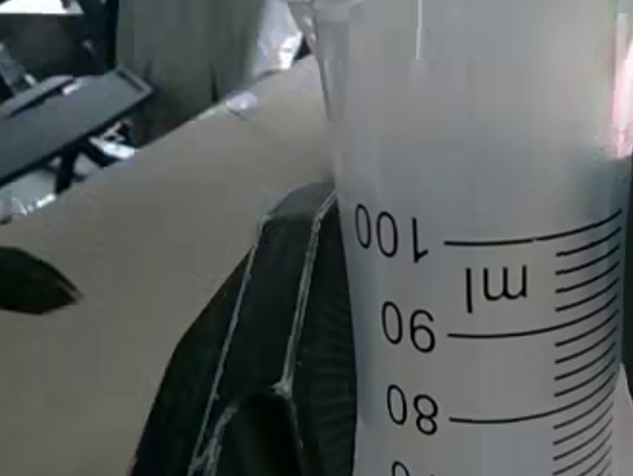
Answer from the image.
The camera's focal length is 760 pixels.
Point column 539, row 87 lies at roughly 72 millimeters from the camera.
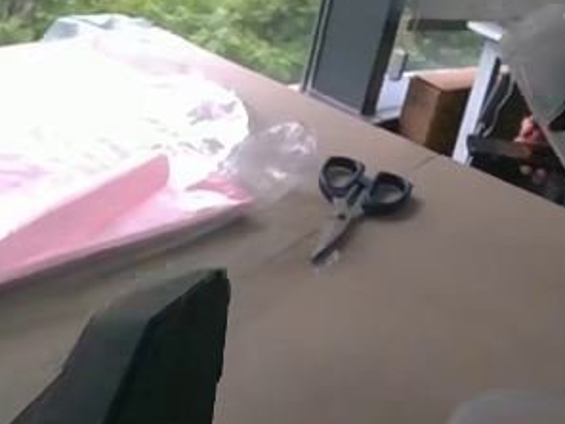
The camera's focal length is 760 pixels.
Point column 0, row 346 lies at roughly 379 millimeters from the camera.
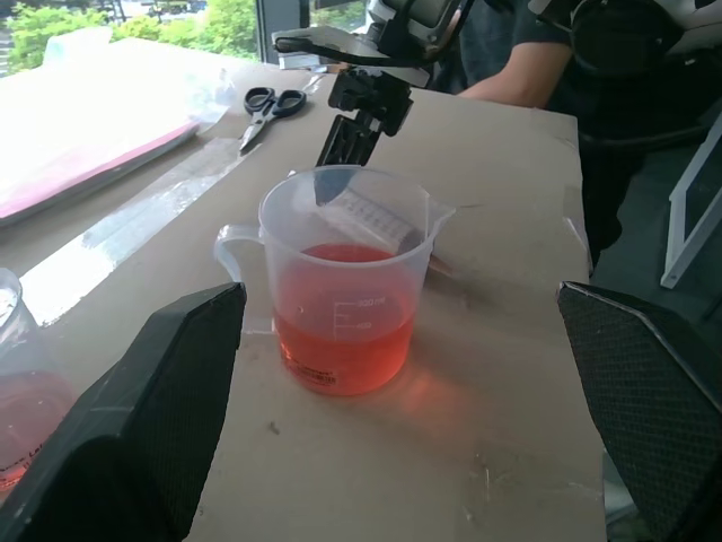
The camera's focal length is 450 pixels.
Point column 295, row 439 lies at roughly 226 millimeters from the camera.
